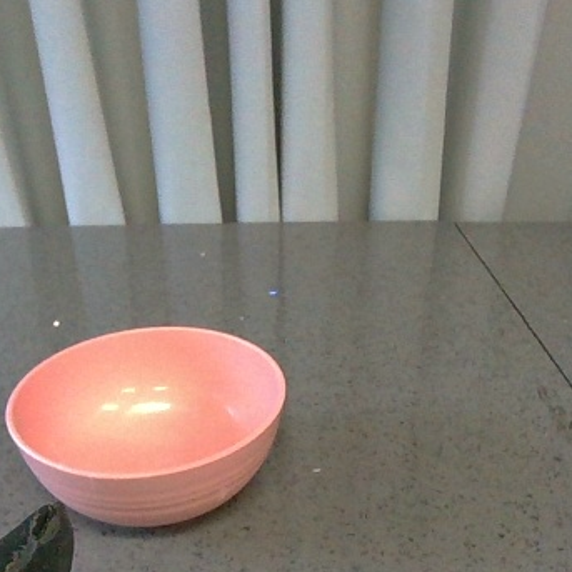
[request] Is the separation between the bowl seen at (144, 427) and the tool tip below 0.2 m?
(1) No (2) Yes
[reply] 1
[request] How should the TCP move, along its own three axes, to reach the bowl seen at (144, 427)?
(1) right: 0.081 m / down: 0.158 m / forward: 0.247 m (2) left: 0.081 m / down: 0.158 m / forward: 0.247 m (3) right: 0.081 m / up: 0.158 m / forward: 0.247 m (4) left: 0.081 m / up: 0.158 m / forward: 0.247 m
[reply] 2
